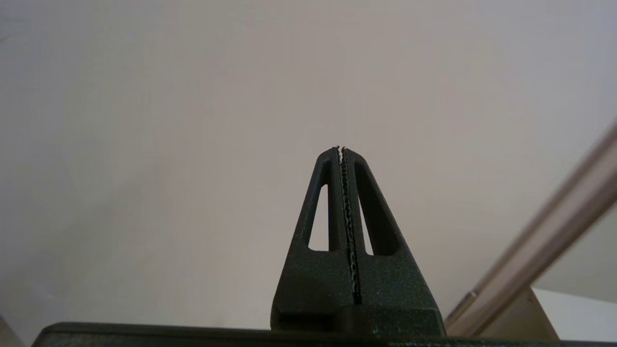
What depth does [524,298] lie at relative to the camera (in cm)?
66.9

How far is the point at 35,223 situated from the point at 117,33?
27.5cm

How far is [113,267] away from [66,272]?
2.43 inches

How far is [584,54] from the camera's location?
345 millimetres

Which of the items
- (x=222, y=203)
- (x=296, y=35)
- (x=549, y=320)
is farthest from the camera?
(x=549, y=320)

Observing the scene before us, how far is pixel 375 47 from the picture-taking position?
0.997 ft

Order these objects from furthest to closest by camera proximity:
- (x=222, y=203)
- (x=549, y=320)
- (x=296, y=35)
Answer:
(x=549, y=320) → (x=222, y=203) → (x=296, y=35)

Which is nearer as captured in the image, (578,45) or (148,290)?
(578,45)

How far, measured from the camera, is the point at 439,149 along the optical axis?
1.324 feet

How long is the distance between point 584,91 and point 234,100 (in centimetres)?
42.4

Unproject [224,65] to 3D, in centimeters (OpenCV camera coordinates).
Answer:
(-7.8, -10.3, 29.4)

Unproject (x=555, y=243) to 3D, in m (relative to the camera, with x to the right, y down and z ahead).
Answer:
(0.464, 0.130, 0.572)

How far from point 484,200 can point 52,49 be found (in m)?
0.56

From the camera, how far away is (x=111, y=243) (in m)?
0.42

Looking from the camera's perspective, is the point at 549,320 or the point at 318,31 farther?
the point at 549,320

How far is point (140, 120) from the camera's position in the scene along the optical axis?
31.5 centimetres

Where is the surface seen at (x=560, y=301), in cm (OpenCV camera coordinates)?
(51.6, 25.9, 62.2)

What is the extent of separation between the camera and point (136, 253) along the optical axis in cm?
44.0

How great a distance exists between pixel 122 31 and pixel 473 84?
355 millimetres

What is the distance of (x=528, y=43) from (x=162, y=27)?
1.194ft

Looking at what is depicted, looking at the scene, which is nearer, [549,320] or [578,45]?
[578,45]

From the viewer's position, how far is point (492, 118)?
1.263ft

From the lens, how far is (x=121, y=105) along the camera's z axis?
30.2 centimetres
